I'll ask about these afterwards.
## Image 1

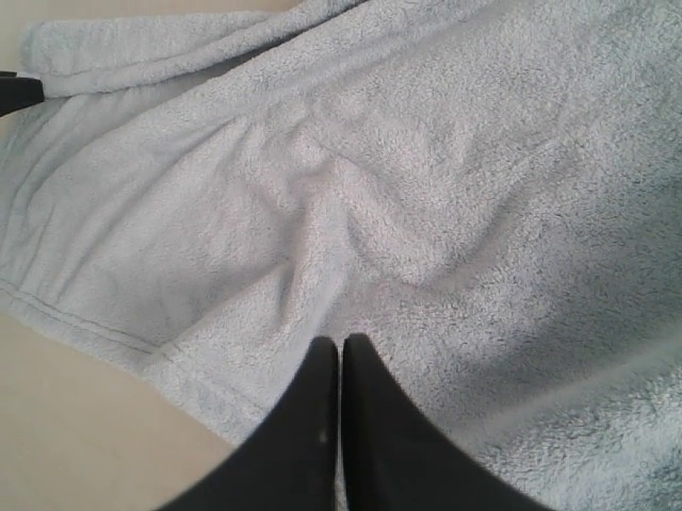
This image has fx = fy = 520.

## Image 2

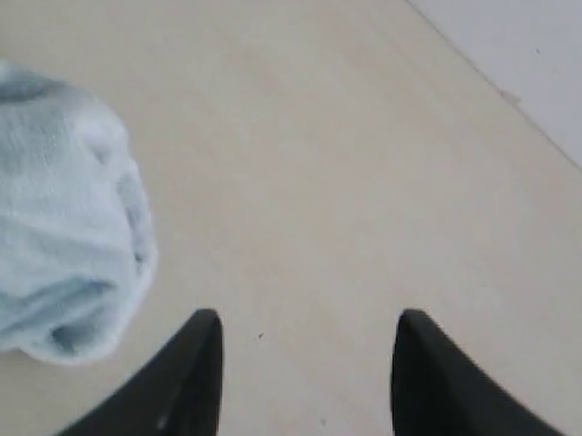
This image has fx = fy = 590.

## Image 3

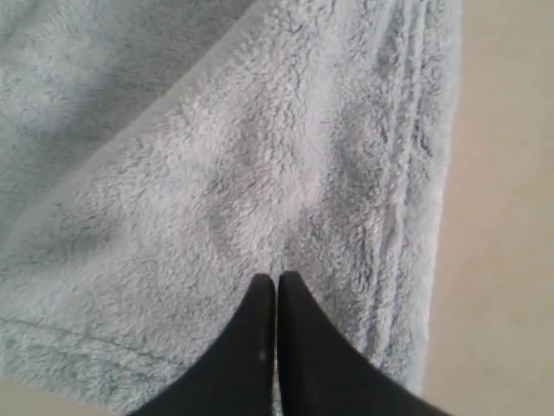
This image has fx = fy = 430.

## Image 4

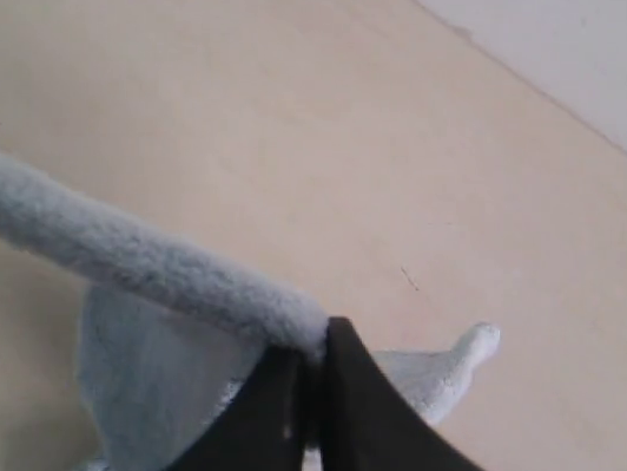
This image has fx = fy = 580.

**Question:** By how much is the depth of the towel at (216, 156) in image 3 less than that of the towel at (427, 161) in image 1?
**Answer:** 4 in

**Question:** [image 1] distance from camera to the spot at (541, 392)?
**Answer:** 8 in

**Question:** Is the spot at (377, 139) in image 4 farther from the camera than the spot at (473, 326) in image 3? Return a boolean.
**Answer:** true

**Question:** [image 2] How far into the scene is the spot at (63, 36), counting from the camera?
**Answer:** 20 in

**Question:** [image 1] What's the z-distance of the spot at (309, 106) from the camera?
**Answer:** 13 in

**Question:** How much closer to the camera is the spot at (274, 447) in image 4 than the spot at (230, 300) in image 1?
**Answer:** 9 in

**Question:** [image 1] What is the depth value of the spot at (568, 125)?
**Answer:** 9 in

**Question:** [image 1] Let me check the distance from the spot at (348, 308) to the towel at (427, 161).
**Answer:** 3 in

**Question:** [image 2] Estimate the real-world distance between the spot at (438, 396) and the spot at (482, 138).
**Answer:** 20 in

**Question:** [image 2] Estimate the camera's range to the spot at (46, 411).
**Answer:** 16 in

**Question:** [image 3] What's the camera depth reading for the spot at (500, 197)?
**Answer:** 6 in

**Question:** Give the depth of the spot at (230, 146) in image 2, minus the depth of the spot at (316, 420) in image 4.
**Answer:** 15 in

